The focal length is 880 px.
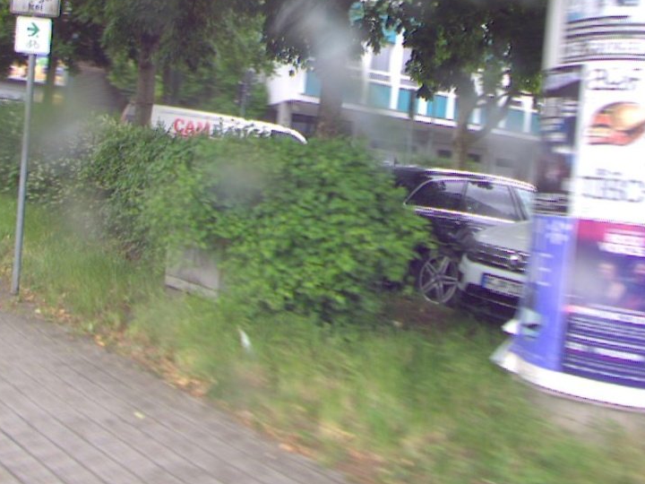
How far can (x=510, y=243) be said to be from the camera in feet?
24.8

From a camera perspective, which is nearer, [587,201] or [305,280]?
[587,201]

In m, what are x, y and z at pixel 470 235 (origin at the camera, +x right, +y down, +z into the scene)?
(1.29, -0.06, 7.86)

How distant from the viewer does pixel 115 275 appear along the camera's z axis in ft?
26.2

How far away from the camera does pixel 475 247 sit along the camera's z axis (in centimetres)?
793

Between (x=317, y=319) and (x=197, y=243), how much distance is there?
1161 millimetres

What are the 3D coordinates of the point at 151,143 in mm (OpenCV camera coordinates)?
(-1836, -1012, 9371)

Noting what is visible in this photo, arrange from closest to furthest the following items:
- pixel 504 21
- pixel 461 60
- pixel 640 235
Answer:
pixel 640 235, pixel 504 21, pixel 461 60

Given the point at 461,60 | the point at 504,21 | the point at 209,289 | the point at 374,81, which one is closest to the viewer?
the point at 209,289

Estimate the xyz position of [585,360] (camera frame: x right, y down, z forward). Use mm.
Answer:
(1441, 619, 5004)

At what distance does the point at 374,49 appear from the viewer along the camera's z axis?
984 cm

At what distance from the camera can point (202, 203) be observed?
6705mm

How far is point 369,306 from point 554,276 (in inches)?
62.5

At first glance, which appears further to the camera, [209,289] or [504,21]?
[504,21]

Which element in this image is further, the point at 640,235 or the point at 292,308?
the point at 292,308

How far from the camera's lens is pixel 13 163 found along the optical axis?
14.1 meters

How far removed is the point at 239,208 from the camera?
673 centimetres

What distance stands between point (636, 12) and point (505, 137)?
41448mm

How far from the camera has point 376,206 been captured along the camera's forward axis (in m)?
6.41

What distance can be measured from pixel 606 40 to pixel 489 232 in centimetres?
313

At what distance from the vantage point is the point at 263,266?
6.37 meters

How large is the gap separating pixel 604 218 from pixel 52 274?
16.6 ft

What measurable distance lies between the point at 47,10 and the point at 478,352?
4.51 m
